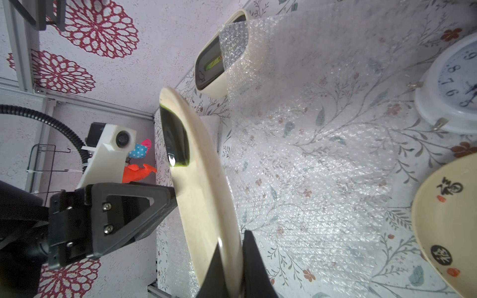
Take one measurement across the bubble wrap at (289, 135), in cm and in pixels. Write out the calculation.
Physical span ≈ 30.8 cm
Opposite edges: (232, 127), (393, 150)
Span in the image = √((393 - 232)² + (150 - 127)²) = 163 px
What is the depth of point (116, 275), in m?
0.653
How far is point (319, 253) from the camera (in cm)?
26.8
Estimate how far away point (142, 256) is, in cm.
72.8
